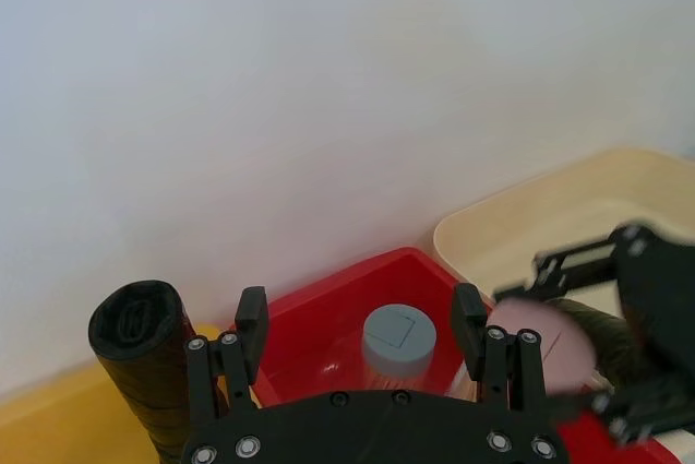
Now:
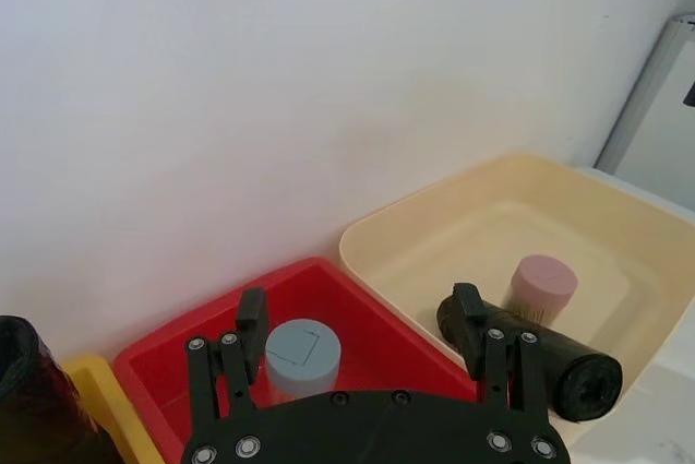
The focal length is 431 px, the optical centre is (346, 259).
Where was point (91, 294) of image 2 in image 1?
[211, 269]
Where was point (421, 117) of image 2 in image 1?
[523, 107]
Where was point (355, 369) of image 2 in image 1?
[445, 359]
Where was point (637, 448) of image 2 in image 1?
out of view
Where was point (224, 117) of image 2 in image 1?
[334, 108]
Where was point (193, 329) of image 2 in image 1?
[295, 308]
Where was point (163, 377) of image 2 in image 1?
[266, 350]
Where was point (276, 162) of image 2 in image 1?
[378, 152]
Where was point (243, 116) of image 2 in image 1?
[351, 107]
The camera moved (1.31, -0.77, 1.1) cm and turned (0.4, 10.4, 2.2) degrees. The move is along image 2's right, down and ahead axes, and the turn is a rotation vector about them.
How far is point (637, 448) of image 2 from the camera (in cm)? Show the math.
Same point in image 1: out of view, so can't triangulate
Depth by eye: about 37.4 cm
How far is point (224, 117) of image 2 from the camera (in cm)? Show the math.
Same point in image 1: (334, 108)
Lens distortion: small
Corrected for the turn = (334, 108) rotated by (-0.4, -10.4, -2.2) degrees = (249, 110)
Shift in x = 249 - 224 = 25 px
Pixels from centre = 249 - 346 = -97 px
Depth = (focal length * move right - pixels from centre * move ahead) / shift = (431 * 1.31 - (-97) * 1.1) / 25 = (564.61 - (-106.7)) / 25 = 671.31 / 25 = 26.9 cm
